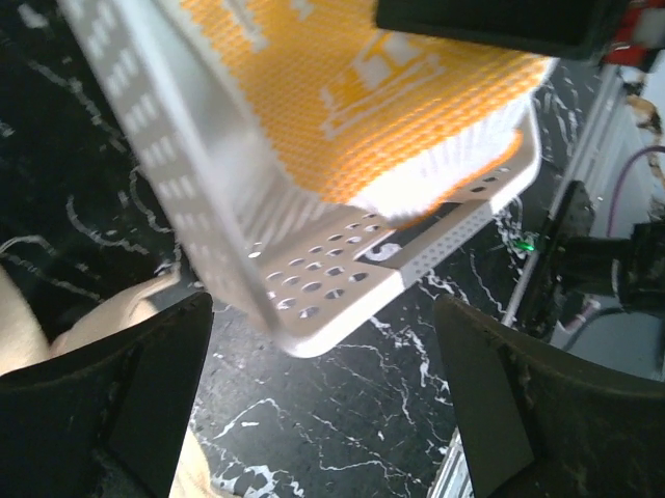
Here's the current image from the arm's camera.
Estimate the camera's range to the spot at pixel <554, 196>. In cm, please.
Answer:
44.9 centimeters
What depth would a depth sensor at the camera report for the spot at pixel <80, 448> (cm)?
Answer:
7.2 centimeters
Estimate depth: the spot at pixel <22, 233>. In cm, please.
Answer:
16.4 centimeters
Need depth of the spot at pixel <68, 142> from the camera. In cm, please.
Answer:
17.1 centimeters
